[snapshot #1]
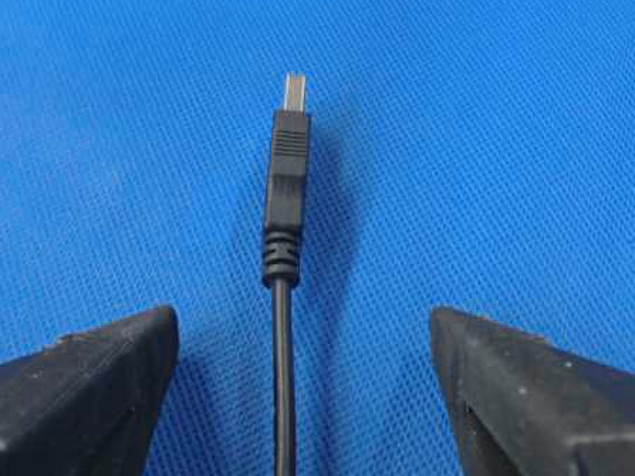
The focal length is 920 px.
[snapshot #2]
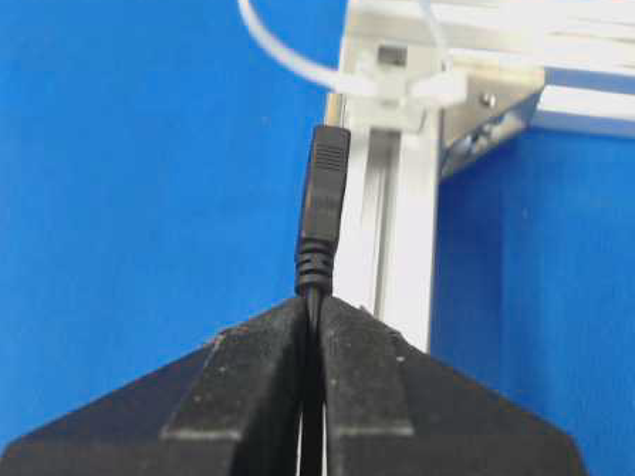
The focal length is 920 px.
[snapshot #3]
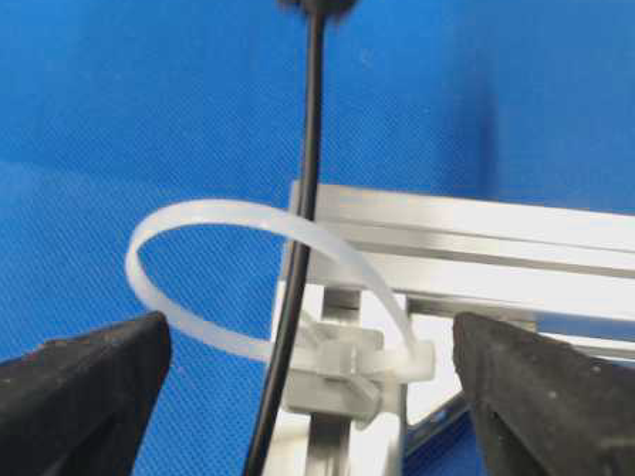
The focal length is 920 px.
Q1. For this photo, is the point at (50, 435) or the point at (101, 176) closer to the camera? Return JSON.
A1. {"answer": "point at (50, 435)"}

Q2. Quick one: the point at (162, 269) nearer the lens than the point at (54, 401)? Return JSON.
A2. {"answer": false}

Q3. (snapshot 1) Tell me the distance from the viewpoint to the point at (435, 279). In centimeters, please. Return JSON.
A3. {"answer_cm": 17.9}

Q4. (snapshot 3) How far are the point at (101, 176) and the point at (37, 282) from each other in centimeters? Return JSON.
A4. {"answer_cm": 3.6}

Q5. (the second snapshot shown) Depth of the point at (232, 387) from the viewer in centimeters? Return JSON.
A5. {"answer_cm": 10.0}

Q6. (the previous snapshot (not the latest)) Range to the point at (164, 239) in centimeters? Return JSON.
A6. {"answer_cm": 25.7}

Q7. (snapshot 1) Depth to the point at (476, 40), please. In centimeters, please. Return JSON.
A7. {"answer_cm": 21.5}

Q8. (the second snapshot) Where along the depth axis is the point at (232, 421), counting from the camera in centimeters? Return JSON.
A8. {"answer_cm": 8.8}

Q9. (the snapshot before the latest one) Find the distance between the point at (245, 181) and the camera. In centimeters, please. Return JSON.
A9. {"answer_cm": 26.9}

